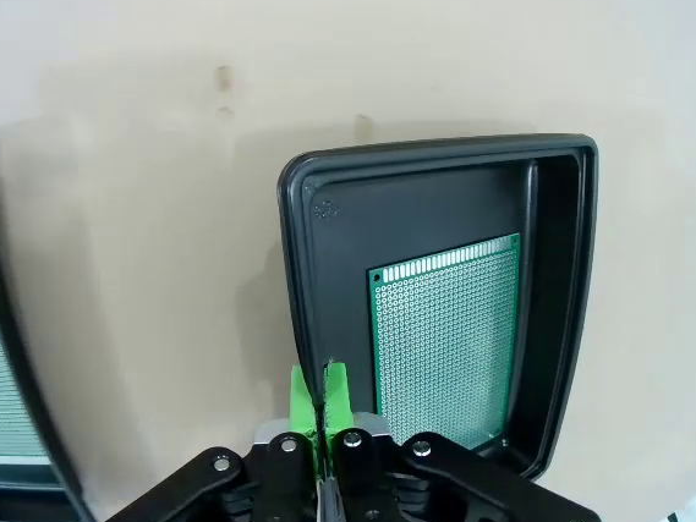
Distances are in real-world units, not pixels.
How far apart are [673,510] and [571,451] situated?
310 mm

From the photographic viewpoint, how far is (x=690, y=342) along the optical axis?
0.897ft

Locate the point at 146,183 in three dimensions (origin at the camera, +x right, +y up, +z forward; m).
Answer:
(-0.076, 0.029, 0.153)

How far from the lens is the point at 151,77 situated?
0.144 meters

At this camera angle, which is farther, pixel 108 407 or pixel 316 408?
pixel 108 407

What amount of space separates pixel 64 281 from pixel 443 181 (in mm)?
153

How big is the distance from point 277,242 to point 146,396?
89mm

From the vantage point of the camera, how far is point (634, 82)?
7.95 inches

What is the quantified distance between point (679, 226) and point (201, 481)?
0.999 ft

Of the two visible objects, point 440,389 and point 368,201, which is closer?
point 368,201

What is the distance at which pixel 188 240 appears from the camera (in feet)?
0.532

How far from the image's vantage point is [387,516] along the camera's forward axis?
7.7 cm

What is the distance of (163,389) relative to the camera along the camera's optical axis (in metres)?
0.173

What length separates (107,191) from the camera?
0.149 metres

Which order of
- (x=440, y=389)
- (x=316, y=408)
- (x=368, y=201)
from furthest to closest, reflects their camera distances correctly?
(x=440, y=389) → (x=368, y=201) → (x=316, y=408)

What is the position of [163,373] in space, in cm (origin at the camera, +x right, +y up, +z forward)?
(-7.8, -4.8, 17.2)

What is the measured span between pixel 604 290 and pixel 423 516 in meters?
0.190

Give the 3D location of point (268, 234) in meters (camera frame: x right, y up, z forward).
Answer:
(-0.031, 0.010, 0.170)

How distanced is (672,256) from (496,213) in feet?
0.564

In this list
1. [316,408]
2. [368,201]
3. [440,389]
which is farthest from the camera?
[440,389]

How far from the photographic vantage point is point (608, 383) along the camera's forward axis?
0.250 m

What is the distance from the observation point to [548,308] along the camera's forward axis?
0.184 metres

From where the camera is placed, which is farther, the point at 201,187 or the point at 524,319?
the point at 524,319
